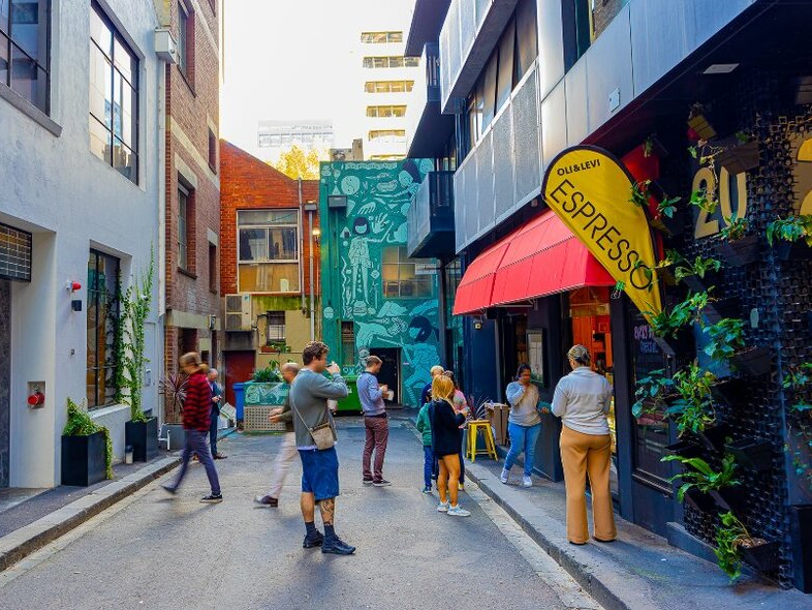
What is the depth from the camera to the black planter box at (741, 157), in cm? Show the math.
Opposite edges: (716, 158), (760, 157)
Physical size parallel to the image plane ≈ 30.5 cm
Size in the image = sqrt((760 - 716)^2 + (158 - 157)^2) = 44 px
Focal length ≈ 710 px
Distance from the camera = focal length * physical size / size in the image = 710 * 30.5 / 44 = 492.2 cm
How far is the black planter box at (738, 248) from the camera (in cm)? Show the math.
Opposite edges: (717, 252), (758, 241)
Physical size parallel to the image plane ≈ 30.1 cm
Size in the image = sqrt((758 - 717)^2 + (252 - 241)^2) = 42 px
Distance from the camera = focal length * physical size / size in the image = 710 * 30.1 / 42 = 508.8 cm
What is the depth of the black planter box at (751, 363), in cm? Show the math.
Opposite edges: (730, 361), (773, 361)
Physical size parallel to the image plane ≈ 29.8 cm
Size in the image = 773 - 730 = 43 px
Distance from the camera = focal length * physical size / size in the image = 710 * 29.8 / 43 = 492.0 cm
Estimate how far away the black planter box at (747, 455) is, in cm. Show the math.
Opposite edges: (727, 449), (773, 449)
Physical size parallel to the image plane ≈ 32.0 cm
Size in the image = 773 - 727 = 46 px
Distance from the camera = focal length * physical size / size in the image = 710 * 32.0 / 46 = 493.9 cm
